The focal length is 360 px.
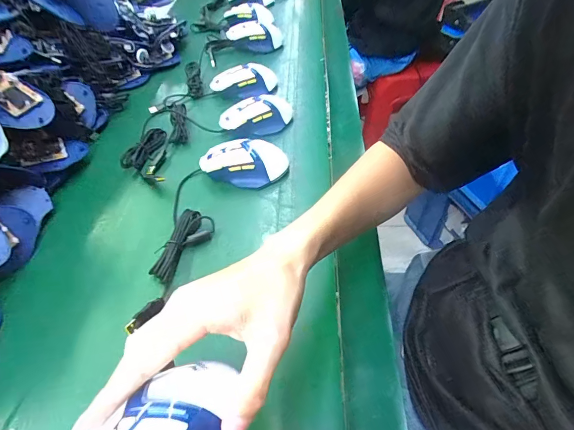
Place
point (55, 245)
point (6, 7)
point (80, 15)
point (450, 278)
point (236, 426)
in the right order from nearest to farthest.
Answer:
point (236, 426) → point (450, 278) → point (55, 245) → point (6, 7) → point (80, 15)

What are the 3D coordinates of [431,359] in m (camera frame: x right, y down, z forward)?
(0.144, 0.143, 0.362)

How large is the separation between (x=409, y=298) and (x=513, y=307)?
12.8 cm

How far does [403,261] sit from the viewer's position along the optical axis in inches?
51.14

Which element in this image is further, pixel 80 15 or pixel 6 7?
pixel 80 15

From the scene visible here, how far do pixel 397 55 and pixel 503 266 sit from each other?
1025 mm

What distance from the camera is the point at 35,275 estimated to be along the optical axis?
16.79 inches

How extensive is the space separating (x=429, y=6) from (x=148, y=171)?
1.027 meters

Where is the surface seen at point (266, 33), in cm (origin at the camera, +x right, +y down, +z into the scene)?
(-4.3, -38.5, 77.3)

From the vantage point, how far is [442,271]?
0.421m

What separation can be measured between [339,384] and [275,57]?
25.75 inches

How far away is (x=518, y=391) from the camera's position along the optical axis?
306 millimetres

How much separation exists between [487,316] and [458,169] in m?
0.149

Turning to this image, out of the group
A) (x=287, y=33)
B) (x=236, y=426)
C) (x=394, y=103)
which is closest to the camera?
(x=236, y=426)

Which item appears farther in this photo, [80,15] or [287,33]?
[287,33]

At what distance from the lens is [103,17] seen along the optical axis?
66.9 centimetres

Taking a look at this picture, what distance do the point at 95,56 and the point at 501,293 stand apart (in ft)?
2.325

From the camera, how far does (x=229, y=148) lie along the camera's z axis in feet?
1.661

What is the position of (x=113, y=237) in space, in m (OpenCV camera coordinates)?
(-0.225, 0.029, 0.473)

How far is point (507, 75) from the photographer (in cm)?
26.3

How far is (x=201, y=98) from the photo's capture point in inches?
26.40

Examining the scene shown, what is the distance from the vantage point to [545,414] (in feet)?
0.947
